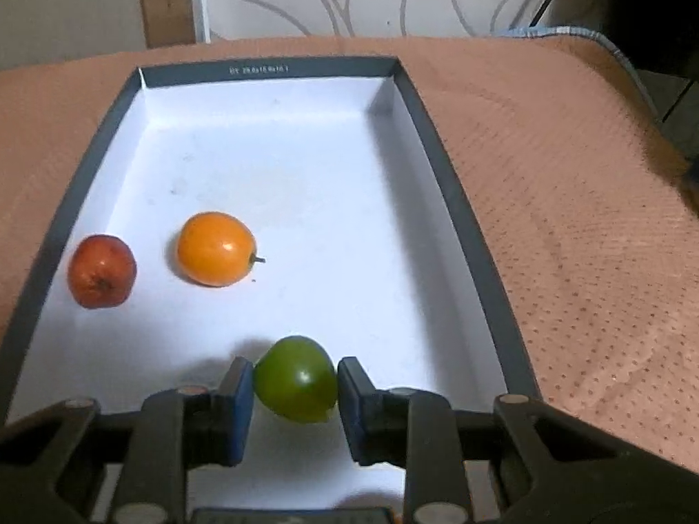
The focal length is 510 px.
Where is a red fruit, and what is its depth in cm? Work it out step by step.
Position in the image: (102, 270)
Edges: (102, 234), (102, 308)
Size in pixels = 308 - 234 = 74 px
Actual size ≈ 3.1 cm
Depth = focal length · actual size / size in pixels = 510 · 3.1 / 74 = 21.4 cm
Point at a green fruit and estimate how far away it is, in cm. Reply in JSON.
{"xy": [295, 379], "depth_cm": 14.1}
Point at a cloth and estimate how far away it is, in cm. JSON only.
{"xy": [595, 269], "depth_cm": 23.2}
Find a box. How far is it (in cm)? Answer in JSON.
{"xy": [457, 207], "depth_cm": 21.6}
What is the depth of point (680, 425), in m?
0.163
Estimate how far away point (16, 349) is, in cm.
16.2
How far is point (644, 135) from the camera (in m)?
0.337
